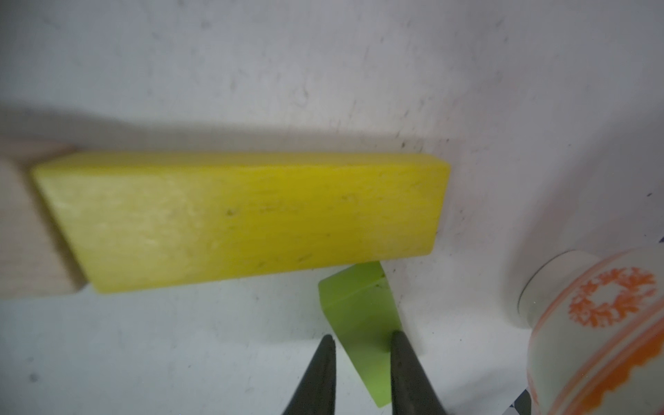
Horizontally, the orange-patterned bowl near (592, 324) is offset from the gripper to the right.
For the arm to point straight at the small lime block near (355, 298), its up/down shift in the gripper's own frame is 0.03 m up.
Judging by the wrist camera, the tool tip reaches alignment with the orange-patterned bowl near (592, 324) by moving up.
